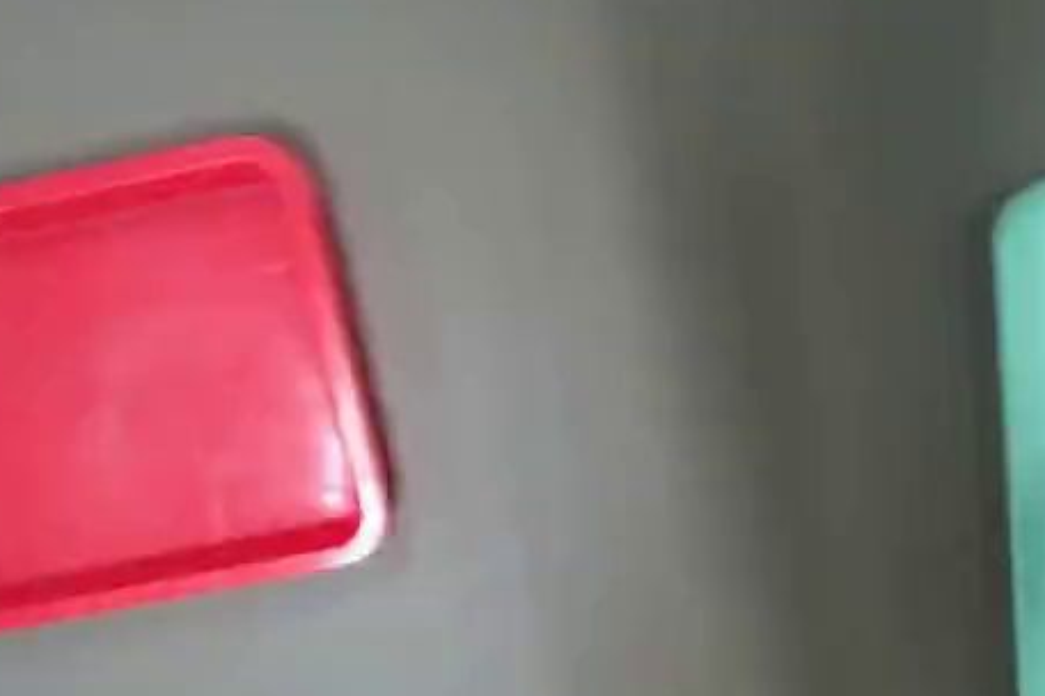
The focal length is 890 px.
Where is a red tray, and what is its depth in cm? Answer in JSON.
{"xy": [97, 404], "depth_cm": 56.4}
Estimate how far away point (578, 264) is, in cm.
54.8
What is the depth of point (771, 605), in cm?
60.0
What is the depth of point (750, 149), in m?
0.534
